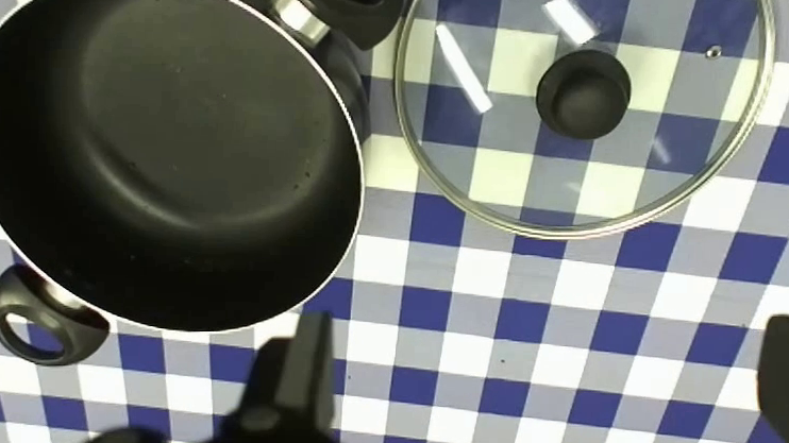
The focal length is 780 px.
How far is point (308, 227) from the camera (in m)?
0.574
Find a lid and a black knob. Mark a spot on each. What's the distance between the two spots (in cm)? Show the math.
Lid: pixel (587, 41), depth ≈ 51.5 cm
Black knob: pixel (587, 84), depth ≈ 47.9 cm
Gap across the image ≈ 3.7 cm
Depth gap = 51.5 − 47.9 = 3.6 cm
Straight-line distance = √(gap across the image² + depth gap²) = √(3.7² + 3.6²) = 5.2 cm
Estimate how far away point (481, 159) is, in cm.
56.8
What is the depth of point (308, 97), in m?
0.546
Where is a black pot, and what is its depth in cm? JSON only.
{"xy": [166, 103], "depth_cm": 56.3}
